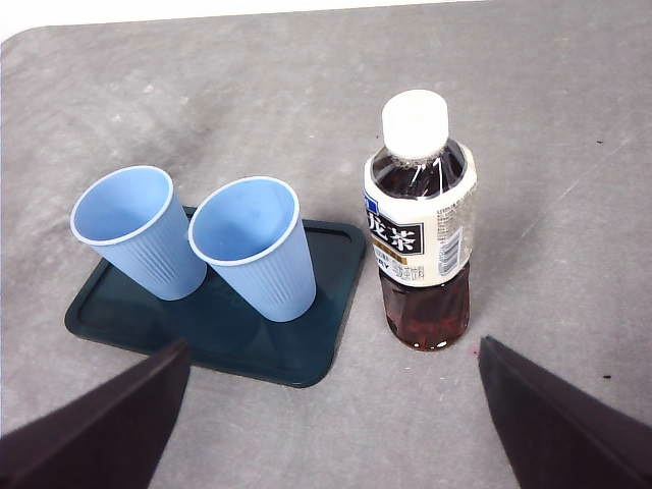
1. To tow the blue cup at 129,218 over to the bottle at 420,177, which way should the robot drag it, left or right?
right
2. Moving the blue cup away from the photo's centre by pushing: which side is the pusher on, right or left?
right
